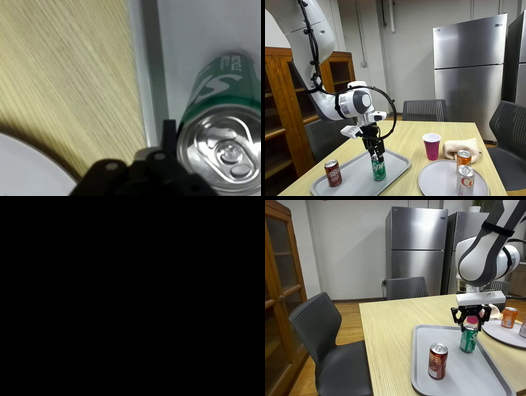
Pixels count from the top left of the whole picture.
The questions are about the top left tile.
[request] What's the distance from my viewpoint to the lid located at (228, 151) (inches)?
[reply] ~5.8 inches
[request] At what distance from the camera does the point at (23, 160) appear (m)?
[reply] ~0.336 meters
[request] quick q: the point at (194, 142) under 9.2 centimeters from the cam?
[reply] No
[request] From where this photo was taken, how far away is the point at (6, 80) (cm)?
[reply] ~31.1 centimeters
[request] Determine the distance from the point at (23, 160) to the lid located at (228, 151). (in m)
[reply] ~0.249 meters
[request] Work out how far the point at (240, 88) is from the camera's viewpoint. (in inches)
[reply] ~6.2 inches
